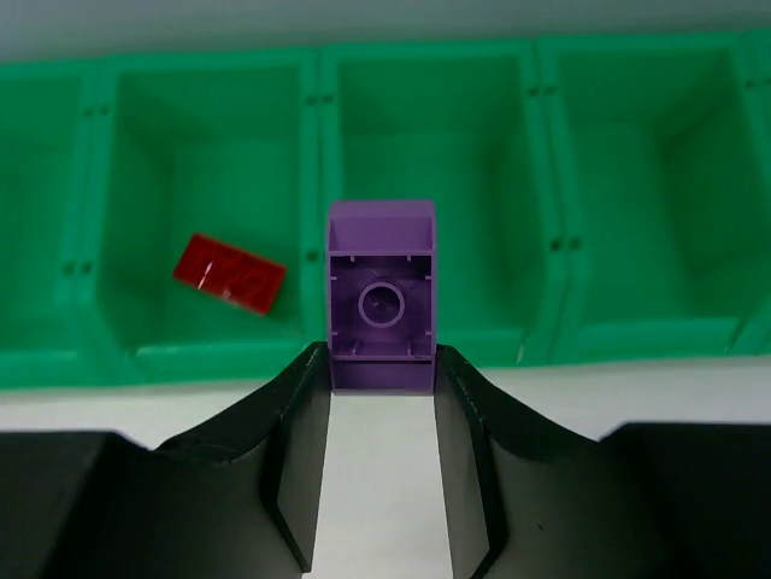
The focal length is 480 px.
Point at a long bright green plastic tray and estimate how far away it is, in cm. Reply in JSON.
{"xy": [627, 340], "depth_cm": 26.2}
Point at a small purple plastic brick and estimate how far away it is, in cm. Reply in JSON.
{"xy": [382, 296], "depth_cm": 14.1}
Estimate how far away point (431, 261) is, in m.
0.138
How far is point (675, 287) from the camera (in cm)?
30.4
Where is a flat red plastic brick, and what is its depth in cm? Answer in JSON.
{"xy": [229, 273], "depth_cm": 28.5}
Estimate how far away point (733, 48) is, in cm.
26.3
